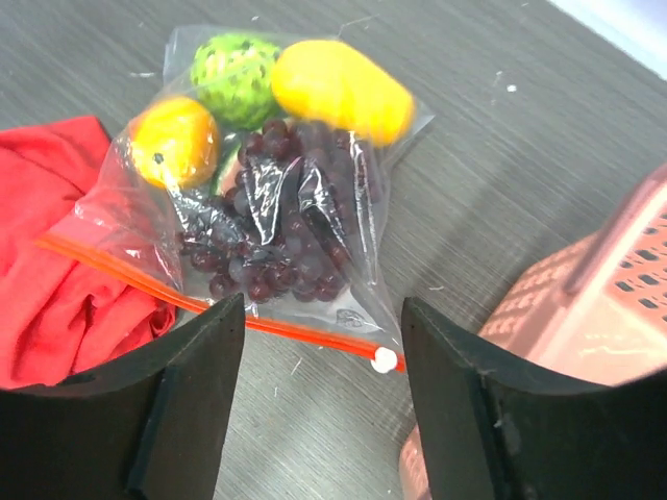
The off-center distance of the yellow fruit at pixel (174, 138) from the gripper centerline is 9.6cm to the left.
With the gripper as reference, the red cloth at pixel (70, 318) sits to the left.
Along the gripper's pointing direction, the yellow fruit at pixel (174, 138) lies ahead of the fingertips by 14.3cm.
